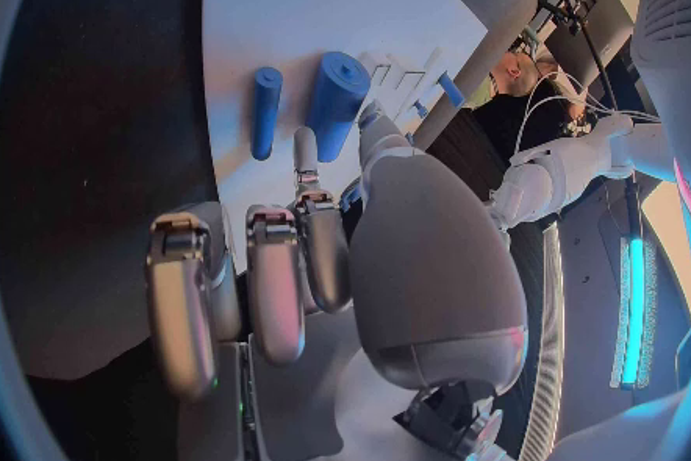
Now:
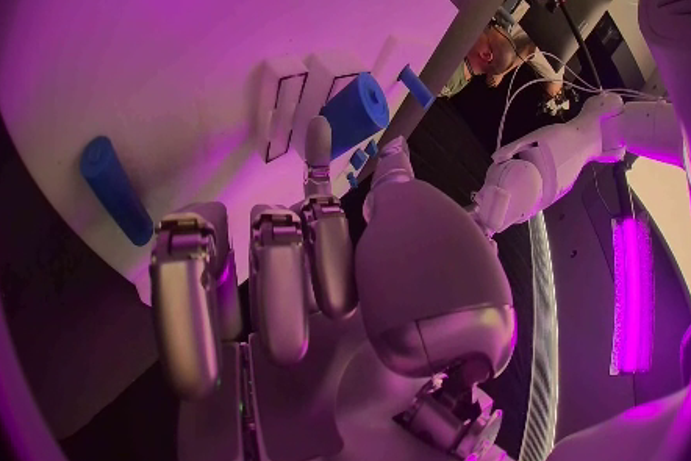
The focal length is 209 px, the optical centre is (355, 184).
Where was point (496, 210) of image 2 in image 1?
[510, 203]
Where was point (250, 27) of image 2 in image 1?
[364, 27]
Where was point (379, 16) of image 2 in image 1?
[431, 32]
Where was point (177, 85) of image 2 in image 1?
[317, 50]
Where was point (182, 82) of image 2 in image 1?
[320, 49]
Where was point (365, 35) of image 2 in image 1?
[420, 45]
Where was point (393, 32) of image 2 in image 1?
[438, 44]
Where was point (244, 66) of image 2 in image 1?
[353, 51]
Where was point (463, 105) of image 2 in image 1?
[486, 119]
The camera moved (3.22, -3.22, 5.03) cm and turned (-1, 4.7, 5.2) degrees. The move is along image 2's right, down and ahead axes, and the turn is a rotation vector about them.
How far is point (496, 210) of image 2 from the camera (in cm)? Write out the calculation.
Same point in image 1: (510, 203)
Lens distortion: too large to triangulate
Depth by eye ≈ 25.6 cm
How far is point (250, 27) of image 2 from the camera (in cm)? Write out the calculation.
Same point in image 1: (364, 27)
Lens distortion: too large to triangulate
Depth by eye ≈ 7.3 cm
